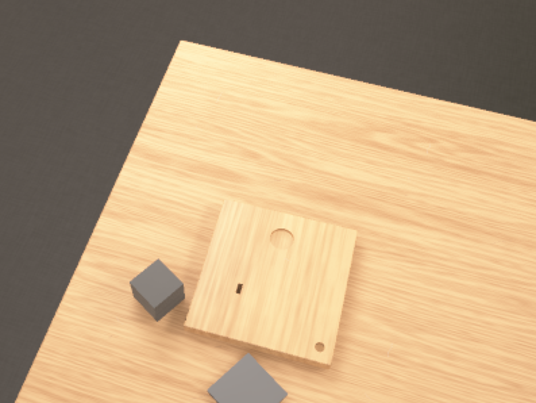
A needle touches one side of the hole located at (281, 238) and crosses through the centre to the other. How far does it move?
21 millimetres
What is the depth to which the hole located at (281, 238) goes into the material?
4 millimetres
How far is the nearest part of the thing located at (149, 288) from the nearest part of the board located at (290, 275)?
8 millimetres
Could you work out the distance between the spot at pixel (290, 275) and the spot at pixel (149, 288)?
121 millimetres
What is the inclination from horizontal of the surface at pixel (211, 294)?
0 degrees
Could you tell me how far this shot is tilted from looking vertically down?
31 degrees
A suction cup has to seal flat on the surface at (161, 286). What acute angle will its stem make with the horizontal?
90 degrees
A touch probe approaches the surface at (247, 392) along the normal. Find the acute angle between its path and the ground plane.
90 degrees
